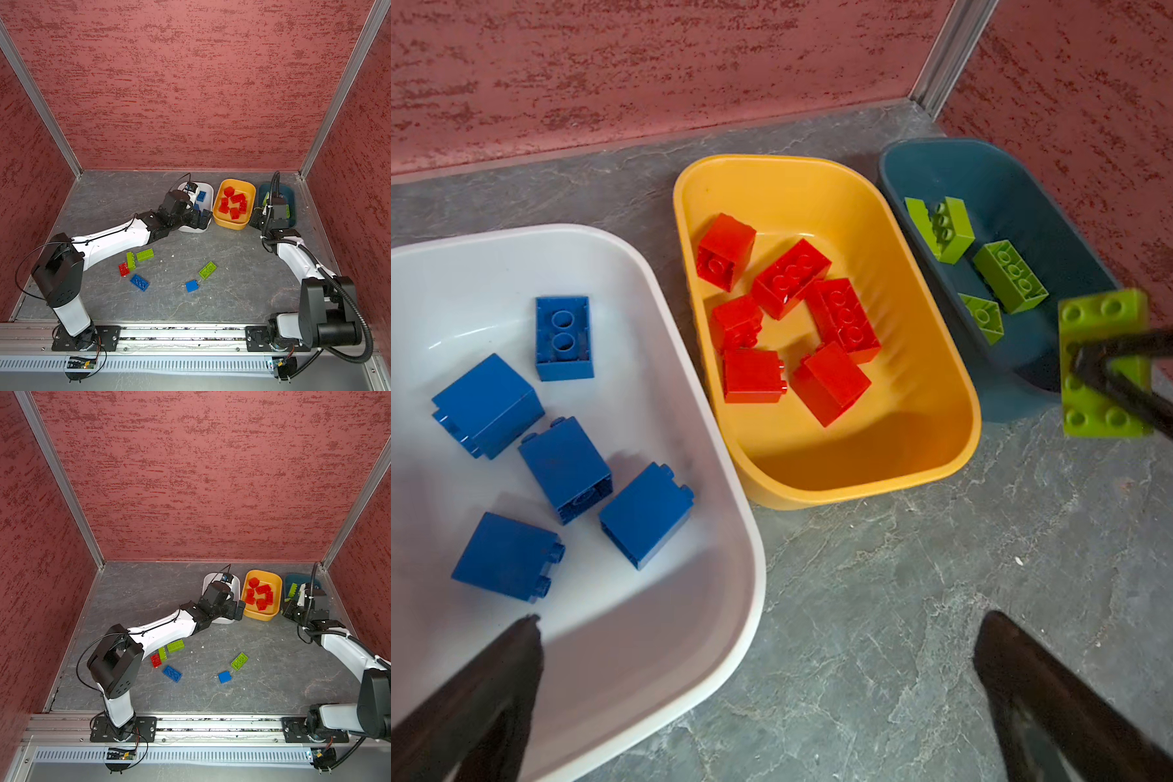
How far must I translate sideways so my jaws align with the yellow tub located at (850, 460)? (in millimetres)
right 65 millimetres
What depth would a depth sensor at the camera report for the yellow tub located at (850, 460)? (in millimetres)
approx. 303 millimetres
